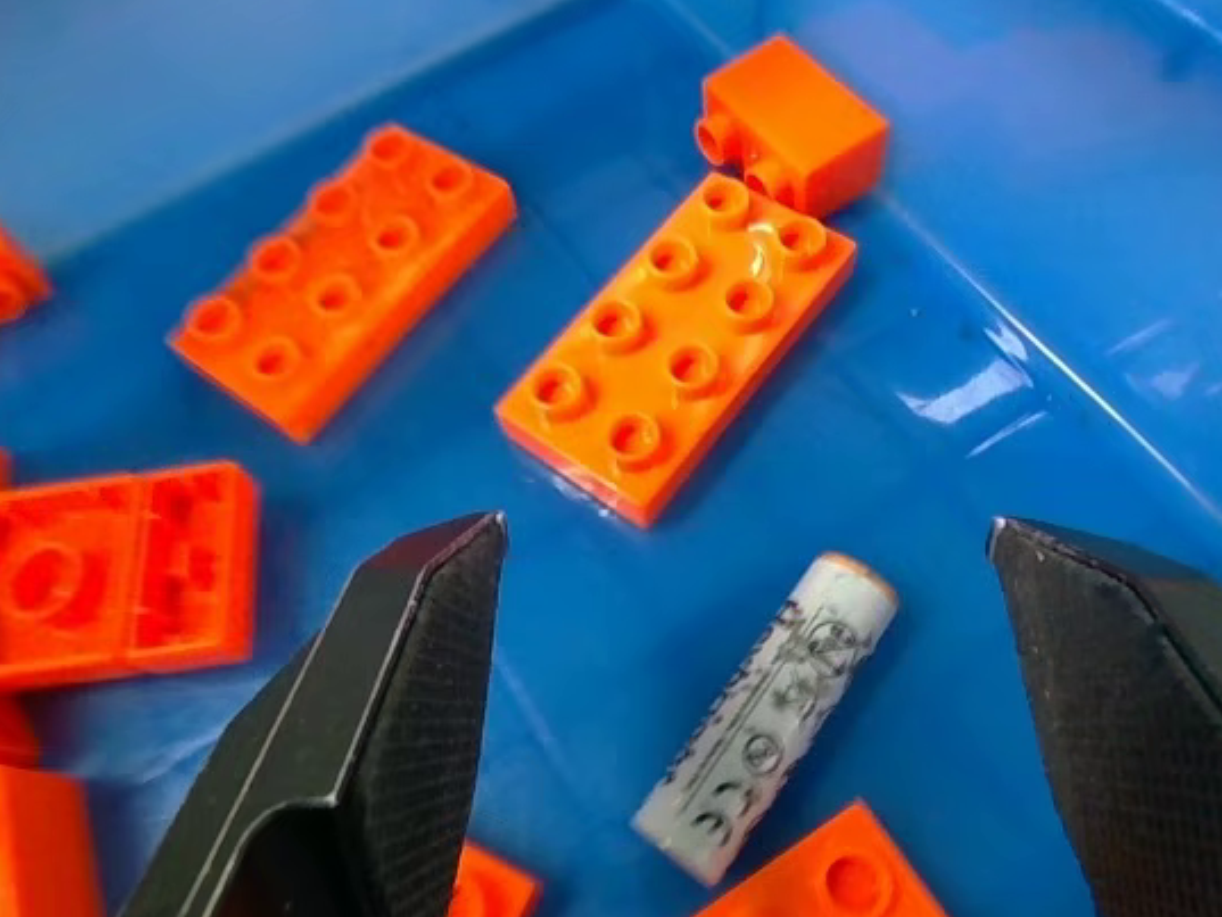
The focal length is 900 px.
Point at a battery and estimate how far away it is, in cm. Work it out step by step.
Location: (731, 772)
Endpoints: (671, 856), (867, 568)
Size in the image = √((867 - 671)² + (856 - 568)²) = 348 px
Physical size ≈ 5.2 cm
Depth = focal length × physical size / size in the image = 900 × 5.2 / 348 = 13.4 cm
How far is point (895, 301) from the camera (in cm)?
16.6
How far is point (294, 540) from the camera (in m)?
0.152
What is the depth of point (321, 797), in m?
0.057
